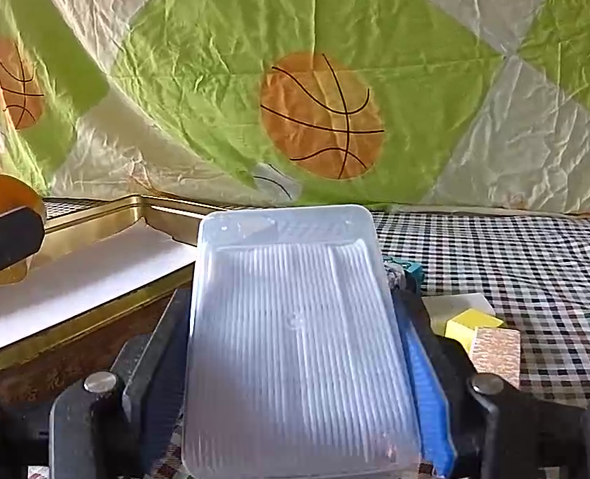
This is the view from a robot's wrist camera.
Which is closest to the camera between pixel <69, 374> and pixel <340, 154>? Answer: Pixel <69, 374>
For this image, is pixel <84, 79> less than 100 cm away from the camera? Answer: Yes
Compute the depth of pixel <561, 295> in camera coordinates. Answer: 31.5 cm
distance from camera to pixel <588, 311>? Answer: 28.1 cm
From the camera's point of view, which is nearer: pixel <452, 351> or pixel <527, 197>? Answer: Pixel <452, 351>
